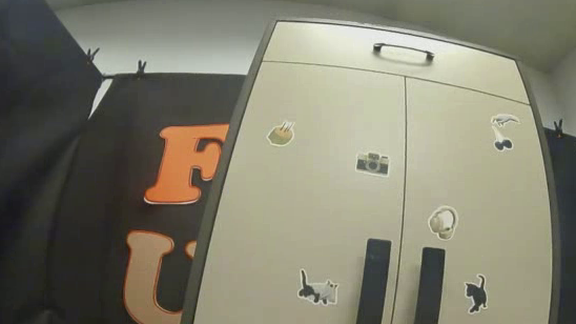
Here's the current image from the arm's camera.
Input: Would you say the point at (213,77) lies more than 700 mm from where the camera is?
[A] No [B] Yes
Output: B
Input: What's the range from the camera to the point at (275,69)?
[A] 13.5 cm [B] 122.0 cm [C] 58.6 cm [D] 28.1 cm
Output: C
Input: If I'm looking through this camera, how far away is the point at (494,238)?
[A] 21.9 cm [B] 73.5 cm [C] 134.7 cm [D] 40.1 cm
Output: D
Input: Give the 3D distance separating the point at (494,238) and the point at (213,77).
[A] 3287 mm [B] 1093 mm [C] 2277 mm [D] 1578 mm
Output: B
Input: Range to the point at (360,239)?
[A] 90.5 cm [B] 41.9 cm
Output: B
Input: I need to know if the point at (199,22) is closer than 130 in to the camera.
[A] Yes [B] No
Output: A
